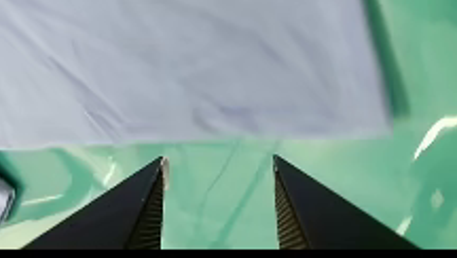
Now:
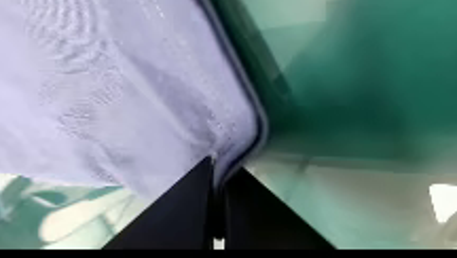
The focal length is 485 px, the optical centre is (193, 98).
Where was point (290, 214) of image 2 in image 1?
on the gripper
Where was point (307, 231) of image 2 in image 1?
on the gripper
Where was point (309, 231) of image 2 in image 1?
on the gripper
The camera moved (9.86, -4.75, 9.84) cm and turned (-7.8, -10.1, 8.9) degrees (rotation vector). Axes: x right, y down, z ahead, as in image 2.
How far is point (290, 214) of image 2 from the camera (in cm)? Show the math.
Same point in image 1: it moves with the camera, so can't triangulate
Depth by eye ≈ 12.2 cm
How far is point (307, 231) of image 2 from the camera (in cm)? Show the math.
Same point in image 1: it moves with the camera, so can't triangulate
Depth by eye ≈ 11.3 cm
